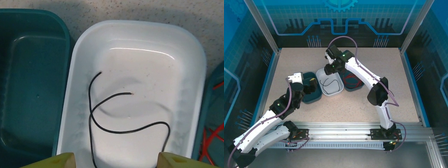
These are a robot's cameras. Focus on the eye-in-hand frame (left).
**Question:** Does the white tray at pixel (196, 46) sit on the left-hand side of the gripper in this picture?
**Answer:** Nope

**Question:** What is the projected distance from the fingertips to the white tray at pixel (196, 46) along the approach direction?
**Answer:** About 129 mm, forward only.

